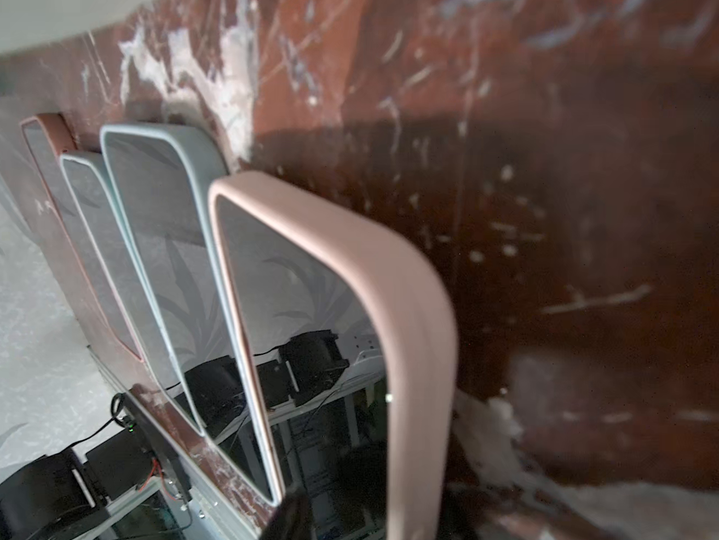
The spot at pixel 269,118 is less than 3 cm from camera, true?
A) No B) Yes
A

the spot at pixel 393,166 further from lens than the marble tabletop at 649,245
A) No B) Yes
B

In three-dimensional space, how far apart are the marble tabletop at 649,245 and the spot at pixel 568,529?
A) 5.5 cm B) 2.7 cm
A

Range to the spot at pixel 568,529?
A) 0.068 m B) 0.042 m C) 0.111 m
A

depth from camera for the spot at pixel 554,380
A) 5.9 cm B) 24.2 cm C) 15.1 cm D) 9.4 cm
A

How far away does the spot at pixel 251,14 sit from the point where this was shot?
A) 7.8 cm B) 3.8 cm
A

